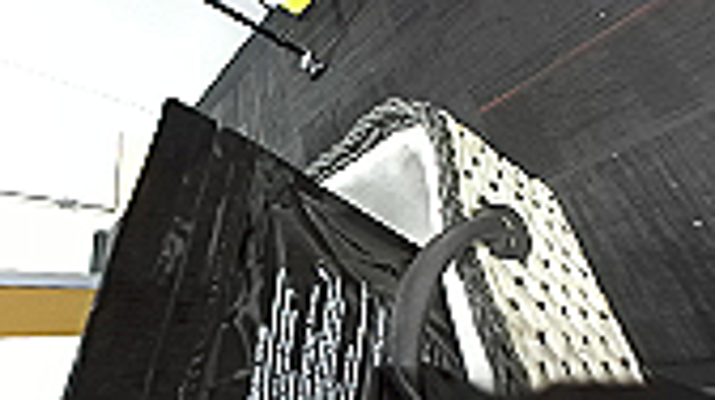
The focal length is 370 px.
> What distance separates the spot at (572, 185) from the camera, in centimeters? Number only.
75.2
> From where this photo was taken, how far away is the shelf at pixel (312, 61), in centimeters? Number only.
137.0
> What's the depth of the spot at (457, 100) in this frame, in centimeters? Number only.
97.8
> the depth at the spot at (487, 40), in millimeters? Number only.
943
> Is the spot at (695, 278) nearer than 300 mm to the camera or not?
No
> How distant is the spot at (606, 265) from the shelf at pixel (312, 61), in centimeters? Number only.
111.6
